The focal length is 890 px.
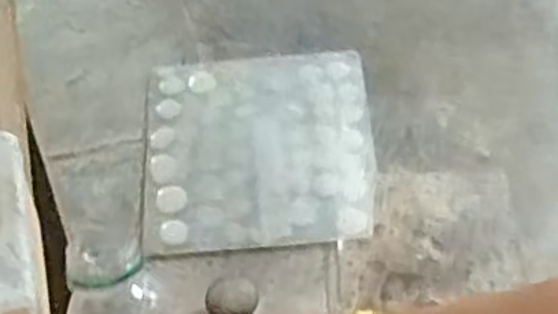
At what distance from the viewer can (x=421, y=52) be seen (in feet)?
6.539

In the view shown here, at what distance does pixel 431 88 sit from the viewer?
5.741 ft

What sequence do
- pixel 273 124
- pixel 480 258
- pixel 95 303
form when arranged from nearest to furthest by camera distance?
1. pixel 95 303
2. pixel 273 124
3. pixel 480 258

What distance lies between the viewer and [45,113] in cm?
174.7

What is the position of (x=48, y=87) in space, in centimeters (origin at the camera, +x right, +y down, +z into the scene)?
(-46.9, -14.2, 180.2)

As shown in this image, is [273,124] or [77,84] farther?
[77,84]

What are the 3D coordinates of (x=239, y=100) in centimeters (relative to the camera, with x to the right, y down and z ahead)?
(-3.4, -4.9, 77.3)

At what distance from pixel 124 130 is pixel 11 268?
128.1 centimetres

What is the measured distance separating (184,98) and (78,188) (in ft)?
3.098

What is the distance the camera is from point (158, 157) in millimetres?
736

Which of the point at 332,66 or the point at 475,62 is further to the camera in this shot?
the point at 475,62

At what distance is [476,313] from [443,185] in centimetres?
45.6

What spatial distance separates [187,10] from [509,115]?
70.8 centimetres

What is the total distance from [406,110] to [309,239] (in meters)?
1.160

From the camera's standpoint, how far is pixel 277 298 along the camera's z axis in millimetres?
646

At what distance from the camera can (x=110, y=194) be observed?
65.63 inches

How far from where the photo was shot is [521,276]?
857 millimetres

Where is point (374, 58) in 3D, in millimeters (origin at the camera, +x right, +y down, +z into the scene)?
(212, -218, 1989)

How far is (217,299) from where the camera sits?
61.8cm

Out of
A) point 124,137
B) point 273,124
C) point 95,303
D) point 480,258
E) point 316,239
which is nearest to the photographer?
point 95,303

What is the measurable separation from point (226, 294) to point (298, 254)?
7.4cm

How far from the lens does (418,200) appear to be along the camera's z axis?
0.890 metres

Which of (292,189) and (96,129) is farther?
(96,129)
